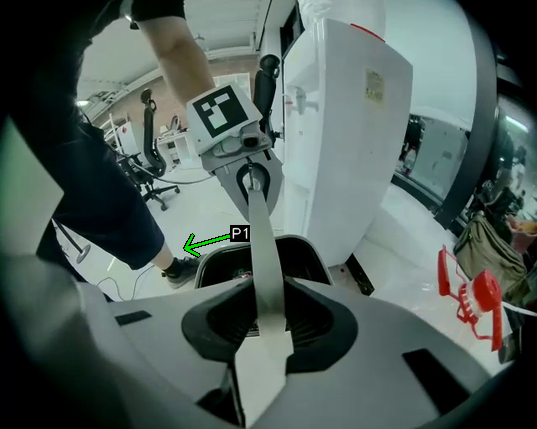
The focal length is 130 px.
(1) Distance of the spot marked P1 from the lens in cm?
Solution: 73.0cm
